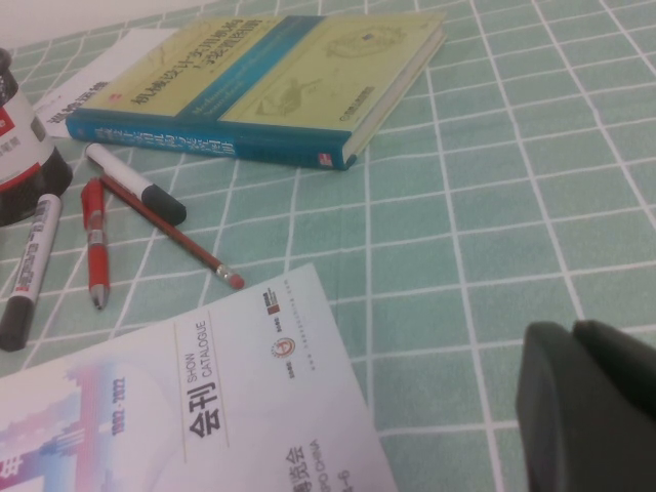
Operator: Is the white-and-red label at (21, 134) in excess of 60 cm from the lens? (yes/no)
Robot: No
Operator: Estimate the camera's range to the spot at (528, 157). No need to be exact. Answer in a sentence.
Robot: Its depth is about 37 cm.
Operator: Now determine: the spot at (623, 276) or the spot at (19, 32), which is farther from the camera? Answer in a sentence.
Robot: It's the spot at (19, 32).
